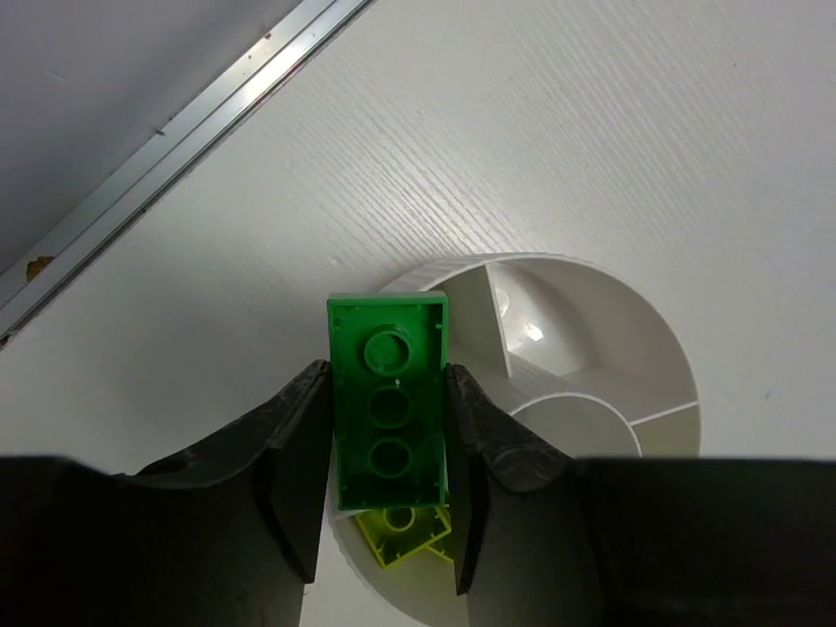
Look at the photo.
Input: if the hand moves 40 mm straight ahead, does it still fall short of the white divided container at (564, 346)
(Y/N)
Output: Y.
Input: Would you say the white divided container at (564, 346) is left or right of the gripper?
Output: Right.
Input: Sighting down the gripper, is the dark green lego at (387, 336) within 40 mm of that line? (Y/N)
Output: Y.
